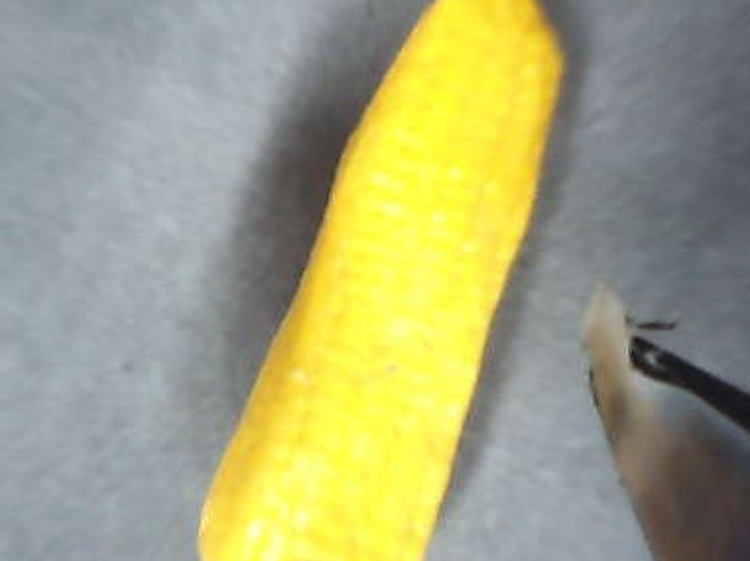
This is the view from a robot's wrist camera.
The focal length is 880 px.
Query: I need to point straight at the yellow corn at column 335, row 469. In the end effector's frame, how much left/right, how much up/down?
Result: Right 8 millimetres and down 34 millimetres.
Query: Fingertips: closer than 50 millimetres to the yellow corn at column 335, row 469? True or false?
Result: True.
